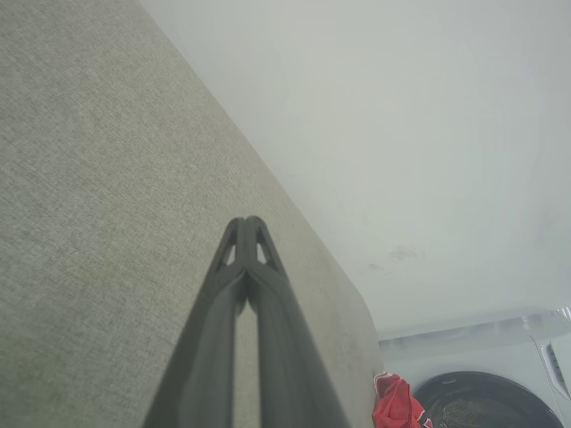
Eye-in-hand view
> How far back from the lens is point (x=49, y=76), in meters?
0.173 meters.
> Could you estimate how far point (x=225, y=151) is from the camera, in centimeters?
35.0 centimeters.
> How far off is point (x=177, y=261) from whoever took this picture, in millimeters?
217 millimeters.
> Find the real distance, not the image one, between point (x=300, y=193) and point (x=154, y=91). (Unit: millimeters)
528 millimeters.
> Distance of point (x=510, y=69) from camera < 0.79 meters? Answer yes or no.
Yes.
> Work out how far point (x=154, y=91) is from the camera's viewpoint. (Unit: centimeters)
26.8 centimeters.
